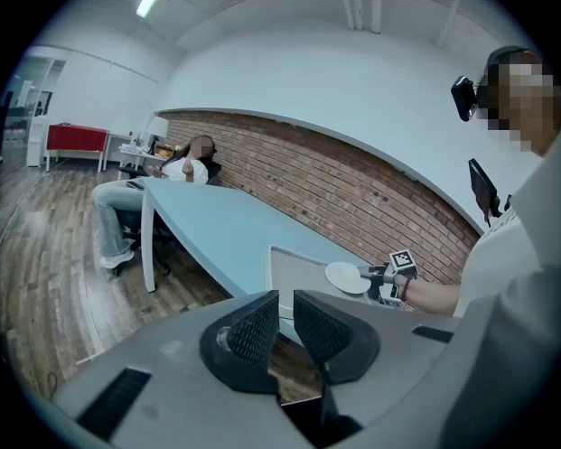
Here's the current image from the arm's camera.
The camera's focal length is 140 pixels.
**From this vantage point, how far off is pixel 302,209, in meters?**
1.029 meters.

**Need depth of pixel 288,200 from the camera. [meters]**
1.061 meters.

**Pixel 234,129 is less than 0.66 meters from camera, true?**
No.

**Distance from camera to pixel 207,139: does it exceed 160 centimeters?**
No.

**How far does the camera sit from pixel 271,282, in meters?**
0.274 meters.

